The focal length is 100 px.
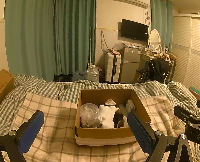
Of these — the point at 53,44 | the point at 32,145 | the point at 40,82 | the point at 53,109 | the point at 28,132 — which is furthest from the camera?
the point at 53,44

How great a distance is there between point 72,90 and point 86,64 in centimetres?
171.3

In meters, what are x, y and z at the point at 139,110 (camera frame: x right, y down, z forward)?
(0.136, 0.099, 0.318)

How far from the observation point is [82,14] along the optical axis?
1.718 meters

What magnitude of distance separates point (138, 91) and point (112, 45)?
1.836 m

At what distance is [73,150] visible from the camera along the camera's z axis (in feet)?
0.789

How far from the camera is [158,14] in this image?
1.844 metres

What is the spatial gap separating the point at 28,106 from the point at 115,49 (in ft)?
6.902

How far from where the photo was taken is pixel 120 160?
0.231m

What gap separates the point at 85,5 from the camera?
1637mm

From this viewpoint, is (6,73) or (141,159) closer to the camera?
(141,159)

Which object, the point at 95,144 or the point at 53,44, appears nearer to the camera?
the point at 95,144

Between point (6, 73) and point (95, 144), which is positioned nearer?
point (95, 144)

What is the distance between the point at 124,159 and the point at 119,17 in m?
2.366

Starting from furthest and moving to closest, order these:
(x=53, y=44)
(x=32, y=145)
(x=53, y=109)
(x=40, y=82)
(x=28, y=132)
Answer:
(x=53, y=44), (x=40, y=82), (x=53, y=109), (x=32, y=145), (x=28, y=132)

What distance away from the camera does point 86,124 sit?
307 mm

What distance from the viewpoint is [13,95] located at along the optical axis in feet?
1.117

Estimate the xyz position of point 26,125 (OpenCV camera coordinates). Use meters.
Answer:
(-0.058, 0.037, 0.060)

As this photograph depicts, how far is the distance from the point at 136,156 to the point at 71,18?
2.258 m

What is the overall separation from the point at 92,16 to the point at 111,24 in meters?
0.449

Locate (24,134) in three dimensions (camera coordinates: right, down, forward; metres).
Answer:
(-0.055, 0.040, 0.052)

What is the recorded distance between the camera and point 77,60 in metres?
2.114

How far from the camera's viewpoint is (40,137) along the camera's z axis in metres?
0.253
